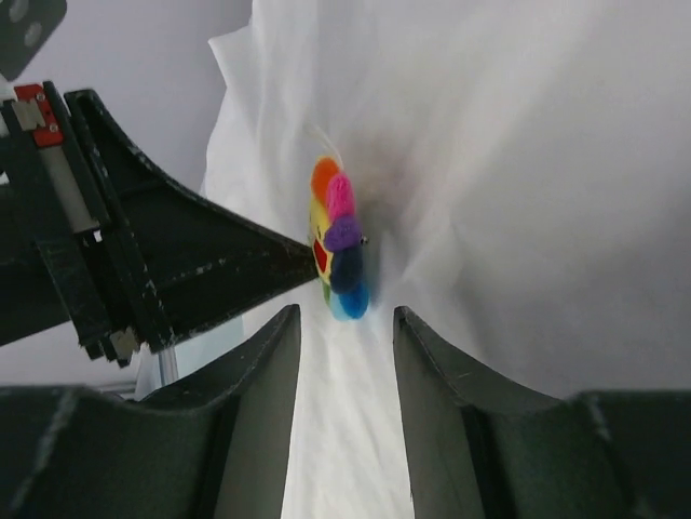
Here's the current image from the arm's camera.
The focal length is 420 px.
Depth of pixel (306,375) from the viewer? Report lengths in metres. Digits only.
0.235
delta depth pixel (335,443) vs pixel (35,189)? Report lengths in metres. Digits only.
0.076
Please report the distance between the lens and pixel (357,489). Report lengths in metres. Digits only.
0.191
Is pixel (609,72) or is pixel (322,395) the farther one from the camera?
pixel (322,395)
